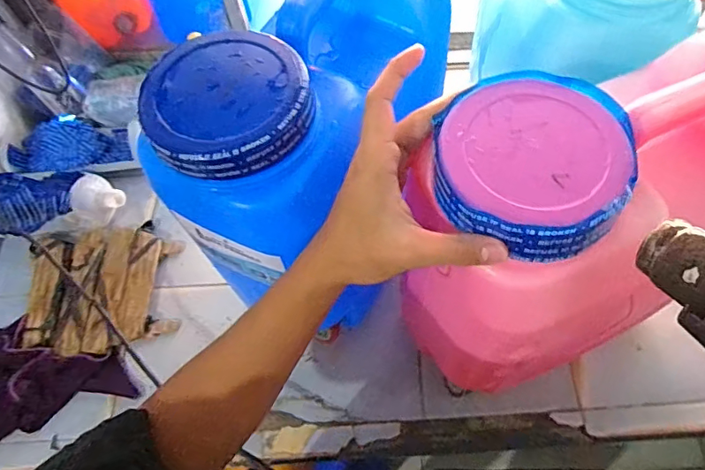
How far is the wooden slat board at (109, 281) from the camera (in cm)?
75.7
